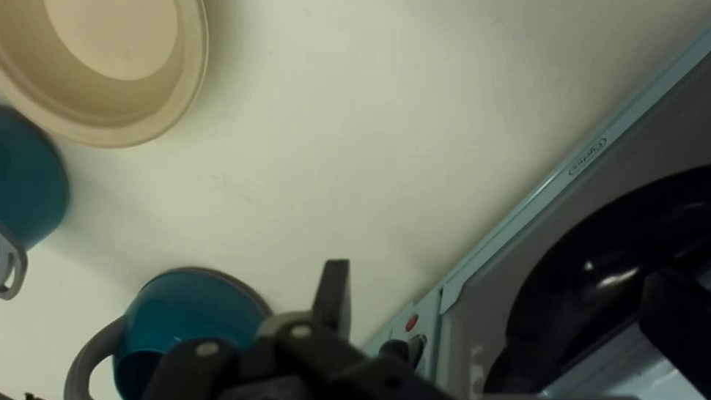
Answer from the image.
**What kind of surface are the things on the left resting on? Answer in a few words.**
A plain, whitish flat surface

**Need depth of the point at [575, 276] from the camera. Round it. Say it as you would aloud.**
Sixteen centimetres.

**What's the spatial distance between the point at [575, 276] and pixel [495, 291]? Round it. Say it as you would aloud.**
Fourteen centimetres.

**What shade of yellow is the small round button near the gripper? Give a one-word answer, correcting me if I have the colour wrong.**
Red

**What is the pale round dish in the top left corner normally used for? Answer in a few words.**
Holding or serving food

